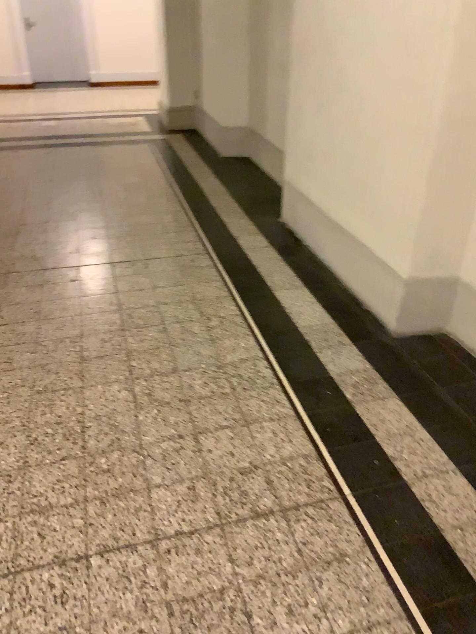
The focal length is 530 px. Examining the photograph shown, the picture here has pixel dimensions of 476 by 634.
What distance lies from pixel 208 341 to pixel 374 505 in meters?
1.10

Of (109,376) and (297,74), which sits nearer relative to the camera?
(109,376)

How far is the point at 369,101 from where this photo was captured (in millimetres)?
2590

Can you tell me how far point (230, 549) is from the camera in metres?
1.56

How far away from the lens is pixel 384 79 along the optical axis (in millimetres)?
2438

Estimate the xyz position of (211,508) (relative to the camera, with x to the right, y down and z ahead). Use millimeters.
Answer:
(-84, 632, 1688)

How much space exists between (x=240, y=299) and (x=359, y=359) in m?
0.76

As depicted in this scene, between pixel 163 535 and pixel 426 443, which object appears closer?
pixel 163 535

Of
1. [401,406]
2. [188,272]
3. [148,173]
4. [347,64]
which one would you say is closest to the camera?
[401,406]

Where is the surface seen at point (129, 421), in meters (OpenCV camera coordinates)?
(-0.41, 0.43, 2.03)

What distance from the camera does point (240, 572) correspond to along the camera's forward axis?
150cm

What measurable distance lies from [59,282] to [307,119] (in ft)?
5.95

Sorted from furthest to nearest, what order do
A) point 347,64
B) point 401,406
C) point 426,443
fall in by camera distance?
1. point 347,64
2. point 401,406
3. point 426,443

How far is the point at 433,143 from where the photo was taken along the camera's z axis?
7.00ft

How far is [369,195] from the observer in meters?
2.71

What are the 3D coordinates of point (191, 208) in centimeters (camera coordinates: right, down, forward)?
(-36, -79, 407)

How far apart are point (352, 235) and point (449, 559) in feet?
5.94

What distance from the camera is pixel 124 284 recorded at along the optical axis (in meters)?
2.99

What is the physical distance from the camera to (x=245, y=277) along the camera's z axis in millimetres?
3082

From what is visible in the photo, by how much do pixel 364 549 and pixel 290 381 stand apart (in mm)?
815

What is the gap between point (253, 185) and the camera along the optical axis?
4.58m

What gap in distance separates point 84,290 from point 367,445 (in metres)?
1.77

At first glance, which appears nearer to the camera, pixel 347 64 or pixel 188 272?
pixel 347 64
